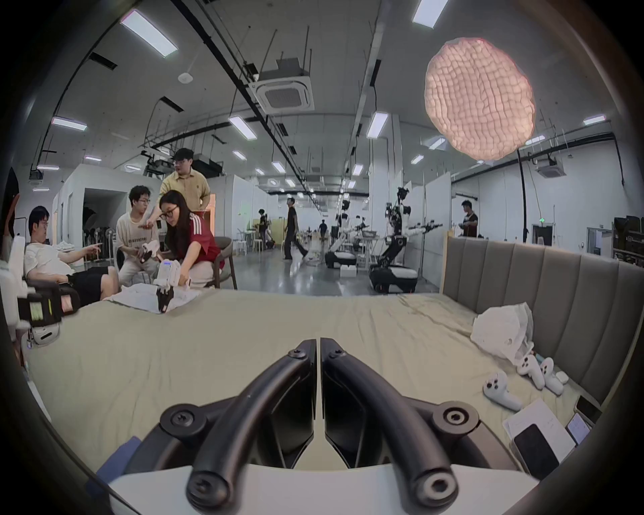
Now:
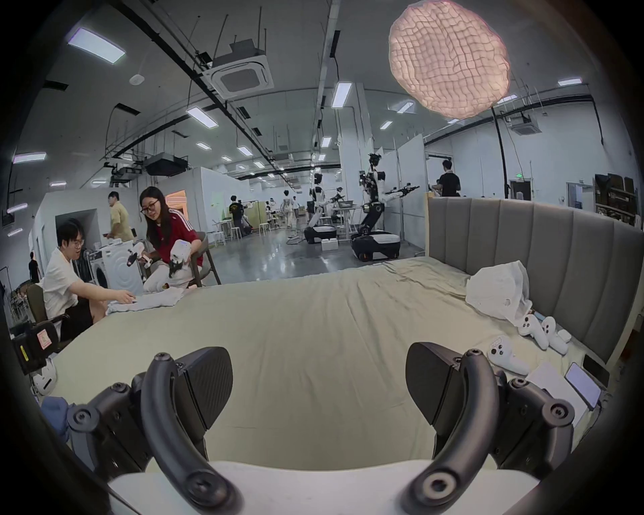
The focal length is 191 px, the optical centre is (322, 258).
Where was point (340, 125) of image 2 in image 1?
[373, 155]
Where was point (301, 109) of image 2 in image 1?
[337, 135]
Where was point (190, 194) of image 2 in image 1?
[219, 199]
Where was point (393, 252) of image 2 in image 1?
[409, 287]
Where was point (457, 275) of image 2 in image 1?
[467, 314]
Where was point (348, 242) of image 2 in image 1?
[366, 271]
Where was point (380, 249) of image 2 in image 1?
[396, 283]
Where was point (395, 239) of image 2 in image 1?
[413, 274]
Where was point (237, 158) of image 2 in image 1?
[270, 172]
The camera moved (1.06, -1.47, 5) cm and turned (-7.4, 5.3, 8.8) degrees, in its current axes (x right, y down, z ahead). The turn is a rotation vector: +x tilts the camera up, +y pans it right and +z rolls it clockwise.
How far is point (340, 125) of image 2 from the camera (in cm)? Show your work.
In image 1: (373, 155)
Lens distortion: too large to triangulate
Depth by eye ≈ 519.6 cm
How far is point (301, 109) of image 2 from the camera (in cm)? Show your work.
In image 1: (337, 135)
Lens distortion: too large to triangulate
Depth by eye ≈ 538.9 cm
